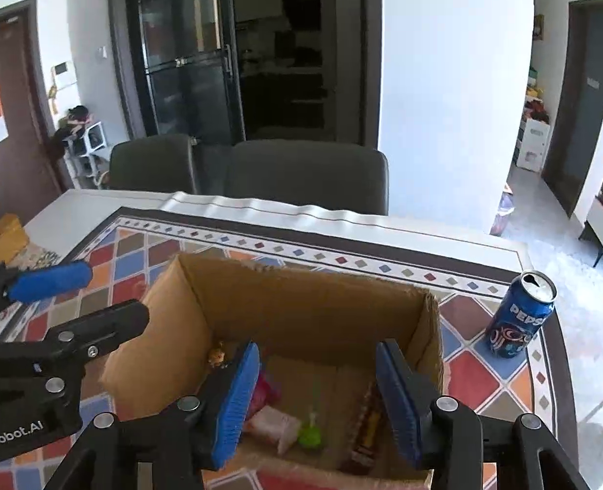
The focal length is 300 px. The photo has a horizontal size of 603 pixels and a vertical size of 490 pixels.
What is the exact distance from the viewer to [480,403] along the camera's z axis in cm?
26.4

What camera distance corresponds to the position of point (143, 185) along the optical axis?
0.844 m

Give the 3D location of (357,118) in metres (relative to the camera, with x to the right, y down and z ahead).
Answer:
(0.262, -0.614, 1.346)

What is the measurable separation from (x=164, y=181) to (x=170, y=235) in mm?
341

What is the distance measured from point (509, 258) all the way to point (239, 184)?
0.589 m

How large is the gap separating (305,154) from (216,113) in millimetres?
1172

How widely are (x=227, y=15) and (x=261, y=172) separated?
111.4cm

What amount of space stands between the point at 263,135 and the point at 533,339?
3.531 m

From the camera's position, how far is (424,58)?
3.032 feet

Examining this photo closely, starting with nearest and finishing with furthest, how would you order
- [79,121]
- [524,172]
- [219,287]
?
[219,287] → [79,121] → [524,172]

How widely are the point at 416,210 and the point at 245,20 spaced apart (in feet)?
10.160

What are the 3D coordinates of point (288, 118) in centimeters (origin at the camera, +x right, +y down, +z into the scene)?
(-16.4, -145.3, 322.7)

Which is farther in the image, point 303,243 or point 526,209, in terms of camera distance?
point 526,209

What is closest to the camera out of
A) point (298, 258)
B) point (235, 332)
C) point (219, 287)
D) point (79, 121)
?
point (219, 287)

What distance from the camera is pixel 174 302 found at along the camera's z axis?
266 millimetres

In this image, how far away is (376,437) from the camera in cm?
24.1

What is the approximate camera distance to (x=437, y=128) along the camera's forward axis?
1.082 m

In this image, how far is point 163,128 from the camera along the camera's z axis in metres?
1.711

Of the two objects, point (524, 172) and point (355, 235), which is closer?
point (355, 235)

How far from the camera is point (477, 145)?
1052mm

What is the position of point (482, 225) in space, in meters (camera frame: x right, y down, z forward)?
(0.866, -0.105, 1.254)

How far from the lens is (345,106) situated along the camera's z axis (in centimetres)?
136.0

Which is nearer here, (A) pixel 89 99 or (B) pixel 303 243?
(B) pixel 303 243
